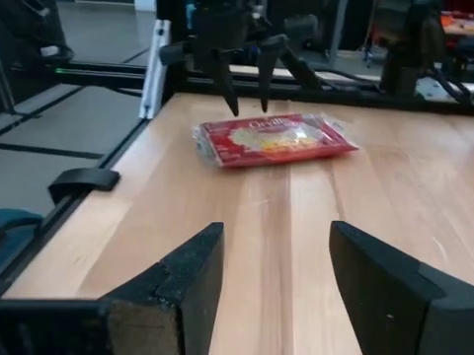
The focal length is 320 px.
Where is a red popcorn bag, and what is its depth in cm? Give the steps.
Position in the image: (276, 139)
Opposite edges: (199, 147), (340, 133)
Apparent span = √((340 − 199)² + (147 − 133)²) = 142 px
Real span ≈ 16.8 cm
Distance = focal length × real span ÷ apparent span = 320 × 16.8 ÷ 142 = 37.9 cm
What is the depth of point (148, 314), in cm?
4.5
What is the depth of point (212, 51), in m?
0.331
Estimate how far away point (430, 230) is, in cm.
26.6
